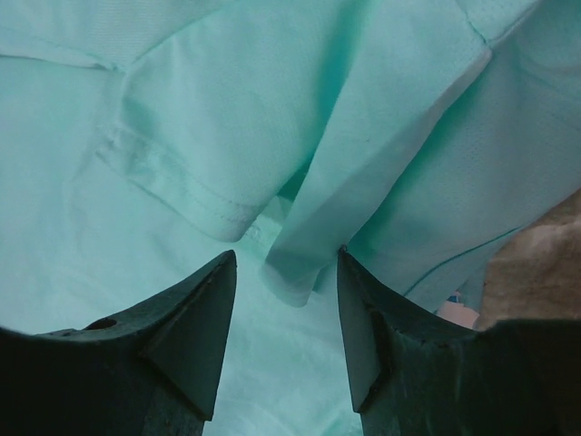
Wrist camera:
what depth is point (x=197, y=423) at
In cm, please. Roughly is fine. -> 10
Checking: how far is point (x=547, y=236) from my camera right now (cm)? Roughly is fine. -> 15
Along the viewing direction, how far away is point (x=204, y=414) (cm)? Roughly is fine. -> 10
